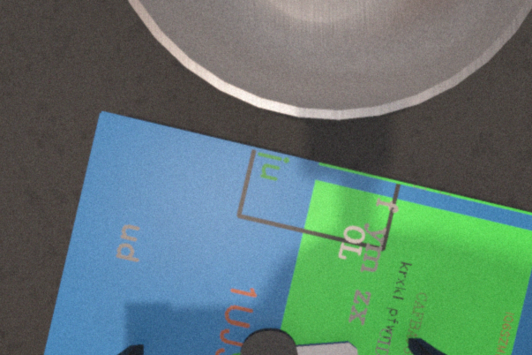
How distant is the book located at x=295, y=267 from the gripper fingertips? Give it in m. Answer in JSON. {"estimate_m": 0.031}
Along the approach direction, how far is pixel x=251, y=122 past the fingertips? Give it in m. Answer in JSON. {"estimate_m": 0.025}
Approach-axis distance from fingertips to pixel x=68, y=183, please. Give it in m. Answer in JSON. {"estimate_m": 0.024}
